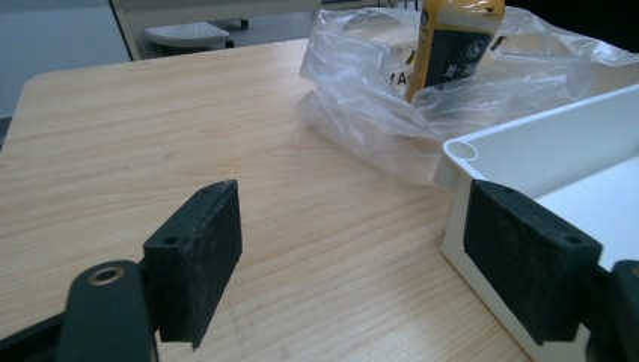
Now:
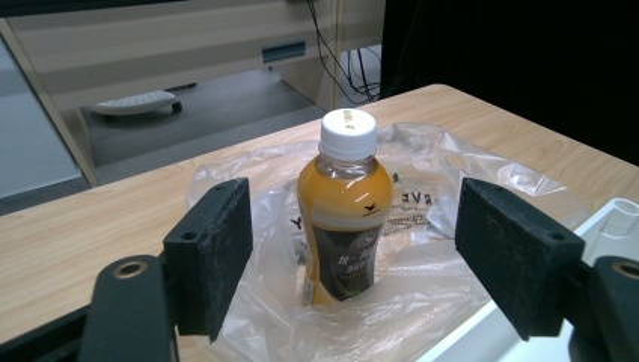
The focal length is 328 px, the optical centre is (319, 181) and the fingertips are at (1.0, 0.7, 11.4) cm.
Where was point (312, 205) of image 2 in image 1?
[439, 8]
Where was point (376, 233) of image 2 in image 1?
[485, 43]
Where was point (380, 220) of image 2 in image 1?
[493, 29]
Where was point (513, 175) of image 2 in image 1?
[596, 51]
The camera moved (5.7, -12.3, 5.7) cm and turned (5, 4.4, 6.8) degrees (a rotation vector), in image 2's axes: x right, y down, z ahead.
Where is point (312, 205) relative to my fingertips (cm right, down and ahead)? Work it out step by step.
In image 1: (439, 8)
Lens distortion: small
Corrected for the turn = (439, 8) rotated by (-5, -4.4, -6.8) degrees = (389, 36)
Shift in y = 36 - 205 = -169 px
Pixels from centre = 36 - 181 = -145 px
Depth = (focal length * move down - pixels from centre * move ahead) / shift = (328 * (-12.3) - (-145) * 5.7) / (-169) = (-4034.4 - (-826.5)) / (-169) = -3207.9 / (-169) = 19.0 cm
Right of the camera = (x - centre x) * depth / focal length = (312 - 319) * 19.0 / 328 = -0.4 cm
Down from the camera = (y - centre y) * depth / focal length = (205 - 181) * 19.0 / 328 = 1.4 cm
Offset = (right, down, depth) - fingertips = (-0.4, 1.4, 19.0) - (1.0, 0.7, 11.4) = (-1.4, 0.7, 7.6) cm
Between the fingers? no
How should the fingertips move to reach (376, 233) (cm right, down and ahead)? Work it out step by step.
In image 1: (485, 43)
Lens distortion: small
Corrected for the turn = (485, 43) rotated by (-5, -4.4, -6.8) degrees = (435, 64)
Shift in y = 64 - 233 = -169 px
Pixels from centre = 64 - 181 = -117 px
Depth = (focal length * move down - pixels from centre * move ahead) / shift = (328 * (-12.3) - (-117) * 5.7) / (-169) = (-4034.4 - (-666.9)) / (-169) = -3367.5 / (-169) = 19.9 cm
Right of the camera = (x - centre x) * depth / focal length = (376 - 319) * 19.9 / 328 = 3.5 cm
Down from the camera = (y - centre y) * depth / focal length = (233 - 181) * 19.9 / 328 = 3.2 cm
Offset = (right, down, depth) - fingertips = (3.5, 3.2, 19.9) - (1.0, 0.7, 11.4) = (2.5, 2.5, 8.5) cm
Between the fingers? no
